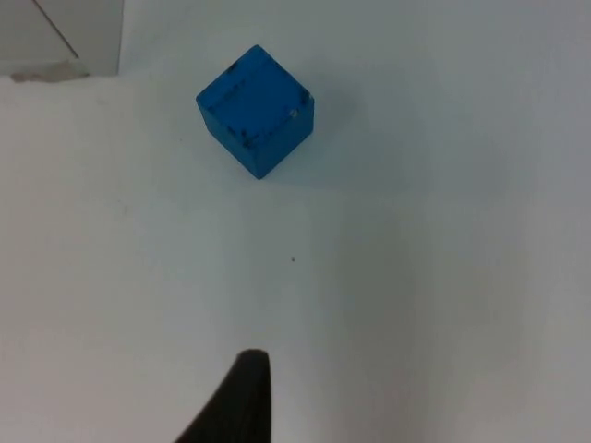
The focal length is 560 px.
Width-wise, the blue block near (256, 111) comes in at 6.5 centimeters.
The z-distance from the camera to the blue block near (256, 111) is 32.1 centimeters.
